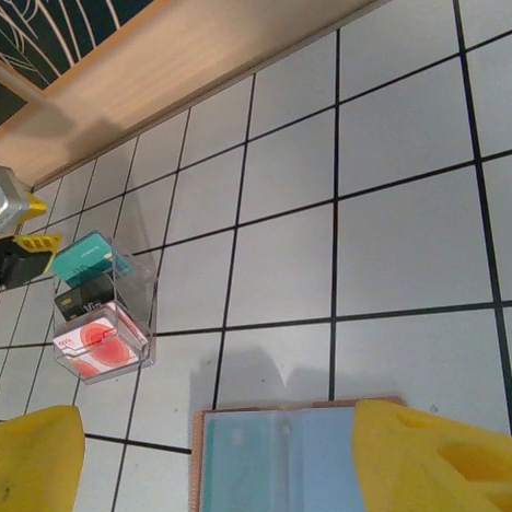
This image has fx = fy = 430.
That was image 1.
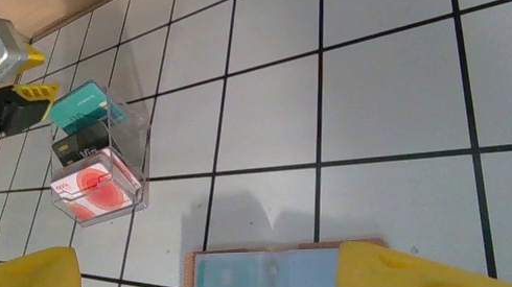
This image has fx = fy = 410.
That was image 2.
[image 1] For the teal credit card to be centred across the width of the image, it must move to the right.
